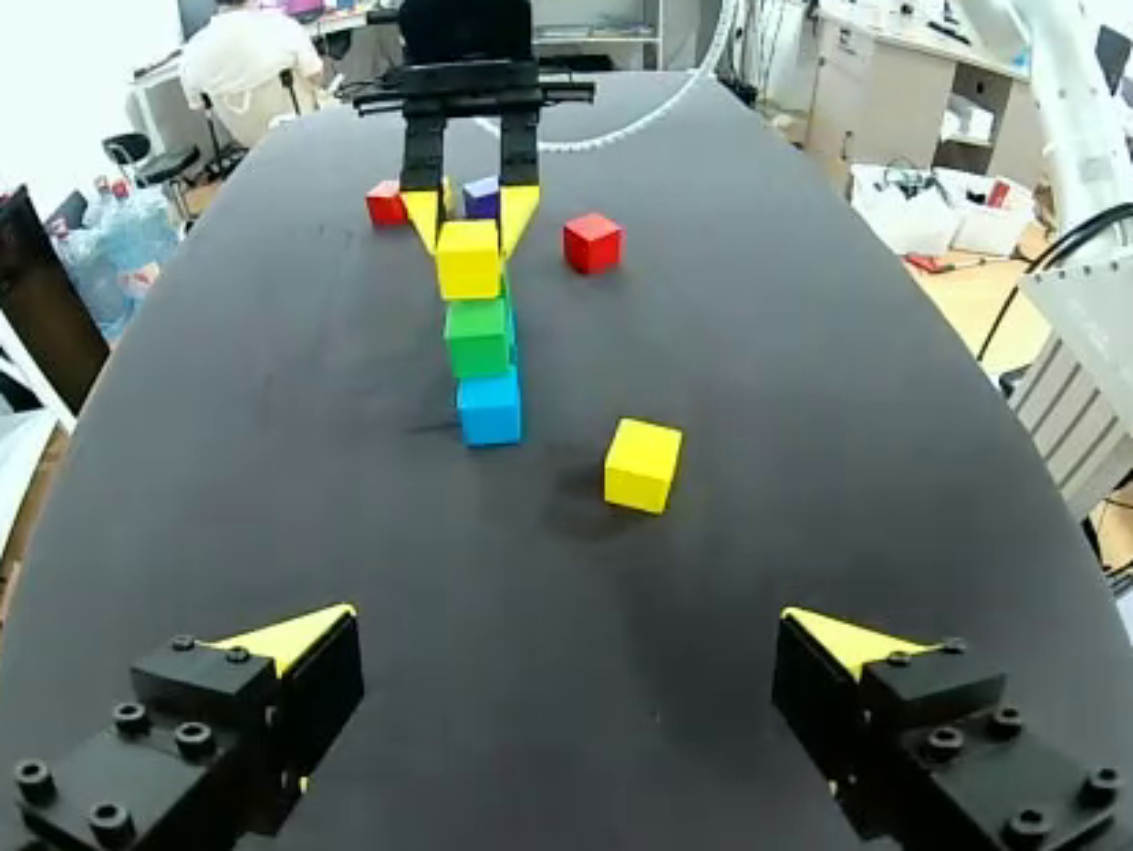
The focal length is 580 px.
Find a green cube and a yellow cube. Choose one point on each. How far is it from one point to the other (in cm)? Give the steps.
Green cube: pixel (474, 332), depth ≈ 28.5 cm
Yellow cube: pixel (644, 450), depth ≈ 27.0 cm
Difference in the image plane ≈ 10.1 cm
Depth difference = 28.5 - 27.0 = 1.5 cm
Total distance = √(difference in the image plane² + depth difference²) = √(10.1² + 1.5²) = 10.2 cm
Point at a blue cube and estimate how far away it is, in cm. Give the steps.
Location: (488, 400)
Edge pixels: (486, 378), (492, 443)
Size in the image = √((492 - 486)² + (443 - 378)²) = 65 px
True size ≈ 3.5 cm
Depth = focal length · true size / size in the image = 580 · 3.5 / 65 = 31.2 cm
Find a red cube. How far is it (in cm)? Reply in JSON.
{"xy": [589, 236], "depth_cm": 39.7}
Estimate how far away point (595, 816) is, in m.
0.185
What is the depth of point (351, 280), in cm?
42.4
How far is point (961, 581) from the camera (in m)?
0.238
